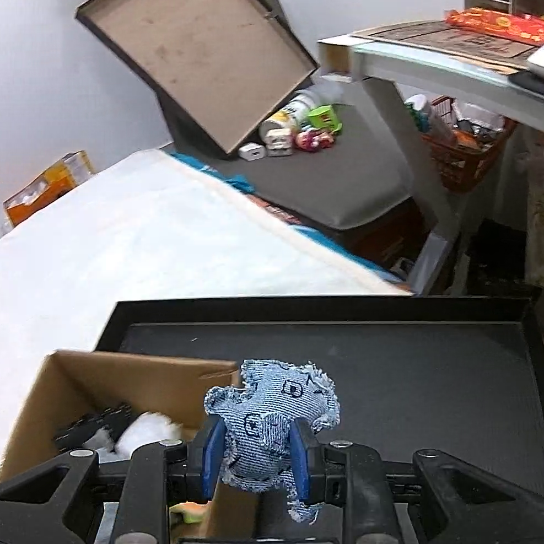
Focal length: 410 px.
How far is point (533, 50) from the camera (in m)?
0.267
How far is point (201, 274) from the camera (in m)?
0.436
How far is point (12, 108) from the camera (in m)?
1.098
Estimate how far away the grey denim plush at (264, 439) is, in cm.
13.3
